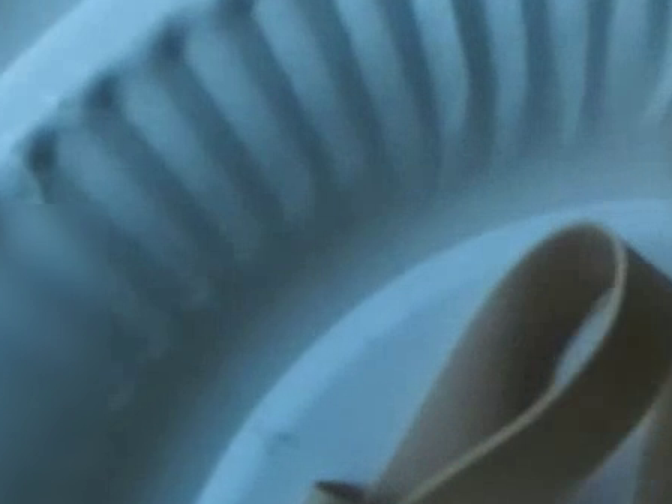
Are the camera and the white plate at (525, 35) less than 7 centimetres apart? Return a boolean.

False

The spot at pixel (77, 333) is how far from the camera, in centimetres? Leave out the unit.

12.5

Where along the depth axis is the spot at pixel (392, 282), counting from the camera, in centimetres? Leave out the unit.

13.5

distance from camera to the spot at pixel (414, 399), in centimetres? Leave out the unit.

13.2

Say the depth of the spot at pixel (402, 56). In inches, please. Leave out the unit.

5.0

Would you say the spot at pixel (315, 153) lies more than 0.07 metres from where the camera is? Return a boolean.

True

